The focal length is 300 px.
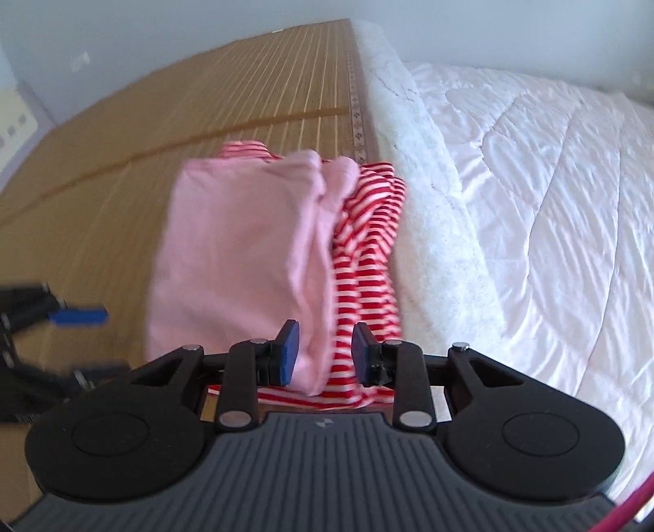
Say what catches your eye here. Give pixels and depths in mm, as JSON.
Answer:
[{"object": "white fleecy strip", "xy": [413, 172], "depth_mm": 375}]

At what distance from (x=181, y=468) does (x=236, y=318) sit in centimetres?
18.7

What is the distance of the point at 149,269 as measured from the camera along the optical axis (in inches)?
13.96

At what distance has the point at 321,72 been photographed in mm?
623

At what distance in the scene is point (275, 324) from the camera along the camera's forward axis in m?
0.215

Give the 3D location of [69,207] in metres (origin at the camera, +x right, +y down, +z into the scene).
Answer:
(-0.607, -0.131, 0.521)

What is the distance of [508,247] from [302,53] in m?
0.755

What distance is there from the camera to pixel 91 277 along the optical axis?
37.6 centimetres

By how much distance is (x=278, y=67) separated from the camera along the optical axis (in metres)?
0.696

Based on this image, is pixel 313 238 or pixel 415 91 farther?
pixel 415 91

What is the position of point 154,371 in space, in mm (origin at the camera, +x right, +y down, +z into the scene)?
(-49, 30, 73)

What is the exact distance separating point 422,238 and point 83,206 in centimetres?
66.6

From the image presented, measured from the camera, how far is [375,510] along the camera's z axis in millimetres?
35

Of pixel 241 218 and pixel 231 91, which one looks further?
pixel 231 91

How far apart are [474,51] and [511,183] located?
0.772m

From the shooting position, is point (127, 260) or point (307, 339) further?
point (127, 260)

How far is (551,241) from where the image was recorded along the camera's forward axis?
56.6cm

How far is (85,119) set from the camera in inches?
38.15
